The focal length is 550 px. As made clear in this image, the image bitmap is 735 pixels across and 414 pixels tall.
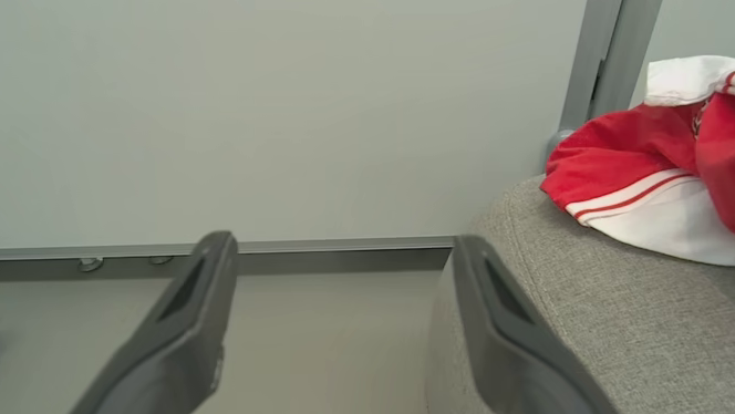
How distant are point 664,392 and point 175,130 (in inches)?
22.22

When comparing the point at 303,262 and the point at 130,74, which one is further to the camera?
the point at 303,262

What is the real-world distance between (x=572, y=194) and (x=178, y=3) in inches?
17.43

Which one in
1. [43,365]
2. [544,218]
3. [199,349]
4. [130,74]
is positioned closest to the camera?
[199,349]

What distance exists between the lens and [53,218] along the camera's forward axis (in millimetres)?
703

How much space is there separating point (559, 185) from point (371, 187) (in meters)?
0.375

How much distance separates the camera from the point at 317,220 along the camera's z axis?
0.735m

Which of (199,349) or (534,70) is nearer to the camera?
(199,349)

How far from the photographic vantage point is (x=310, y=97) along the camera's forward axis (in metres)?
0.631

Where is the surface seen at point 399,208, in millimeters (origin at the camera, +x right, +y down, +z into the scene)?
(42, 3, 730)

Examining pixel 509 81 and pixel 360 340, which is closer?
pixel 509 81

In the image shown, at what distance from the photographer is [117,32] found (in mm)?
570

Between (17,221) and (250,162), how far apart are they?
34.1 centimetres

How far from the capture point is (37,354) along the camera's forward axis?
2.219ft

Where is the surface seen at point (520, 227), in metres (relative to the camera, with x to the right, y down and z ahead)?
(0.102, 0.014, 0.371)

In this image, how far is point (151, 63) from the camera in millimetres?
593

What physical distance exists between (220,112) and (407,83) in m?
0.223

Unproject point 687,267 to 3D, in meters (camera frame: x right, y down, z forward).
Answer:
(0.170, 0.032, 0.300)

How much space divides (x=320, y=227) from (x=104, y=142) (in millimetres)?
297

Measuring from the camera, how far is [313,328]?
72.2 cm

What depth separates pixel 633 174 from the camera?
1.163 ft

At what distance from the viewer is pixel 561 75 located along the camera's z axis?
0.639 meters

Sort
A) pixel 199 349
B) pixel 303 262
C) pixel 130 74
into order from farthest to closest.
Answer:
pixel 303 262 → pixel 130 74 → pixel 199 349
